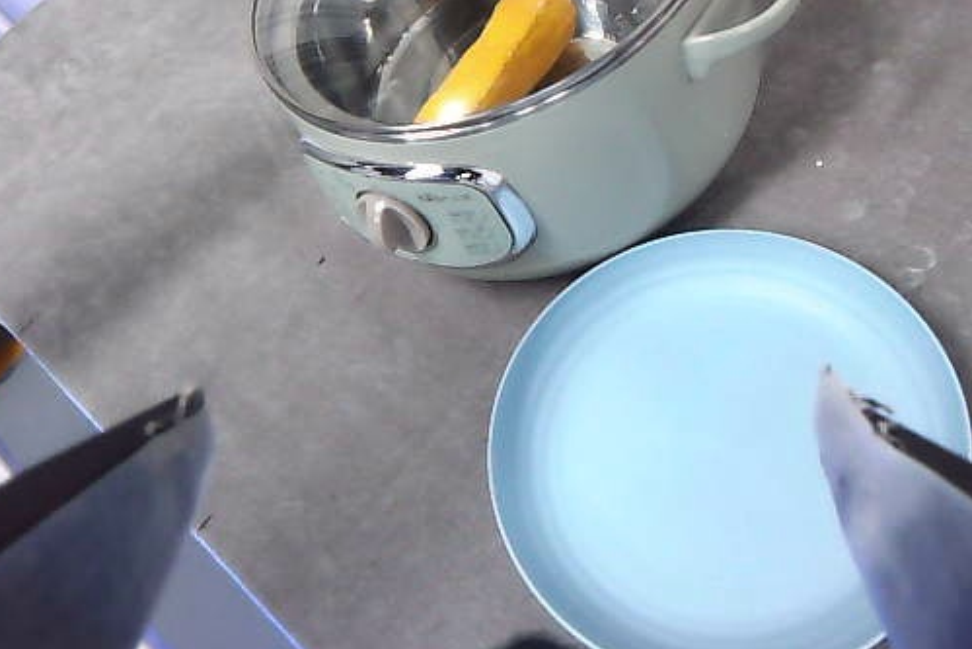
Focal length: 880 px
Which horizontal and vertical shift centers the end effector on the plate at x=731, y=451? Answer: Right: 9.2 centimeters and down: 15.1 centimeters
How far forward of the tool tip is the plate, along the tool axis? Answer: 20.8 centimeters
